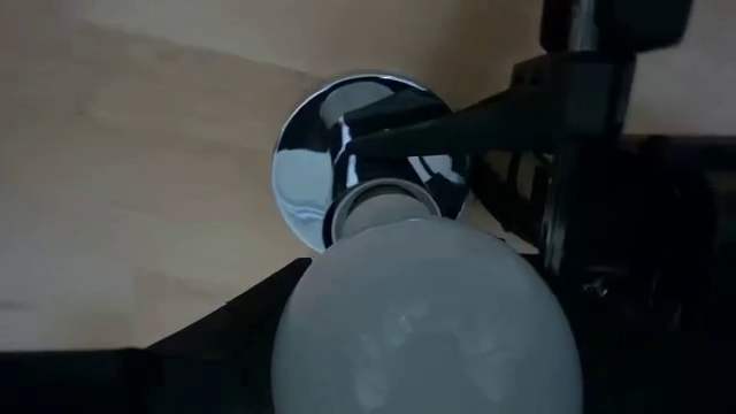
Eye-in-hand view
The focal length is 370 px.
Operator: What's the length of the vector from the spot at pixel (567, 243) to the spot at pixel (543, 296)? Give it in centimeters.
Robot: 7.1 cm.
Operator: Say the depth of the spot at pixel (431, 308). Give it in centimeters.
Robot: 6.0 cm.
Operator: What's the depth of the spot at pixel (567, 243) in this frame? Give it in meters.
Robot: 0.129 m.
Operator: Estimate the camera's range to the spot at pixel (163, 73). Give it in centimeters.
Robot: 17.3 cm.
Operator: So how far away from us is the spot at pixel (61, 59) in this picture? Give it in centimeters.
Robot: 16.8 cm.
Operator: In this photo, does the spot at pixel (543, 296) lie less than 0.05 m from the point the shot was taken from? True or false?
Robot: False.
